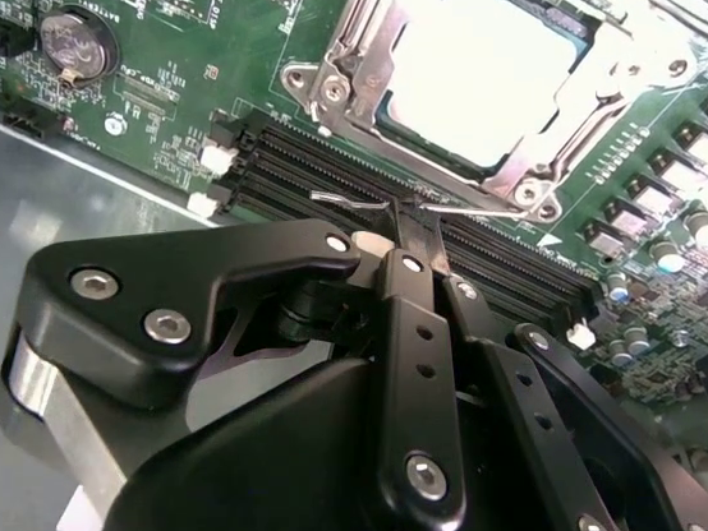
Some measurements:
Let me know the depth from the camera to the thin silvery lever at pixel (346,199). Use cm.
around 17.9 centimeters

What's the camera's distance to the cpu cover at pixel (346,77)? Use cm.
around 14.9 centimeters

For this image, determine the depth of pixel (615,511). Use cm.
around 9.0 centimeters

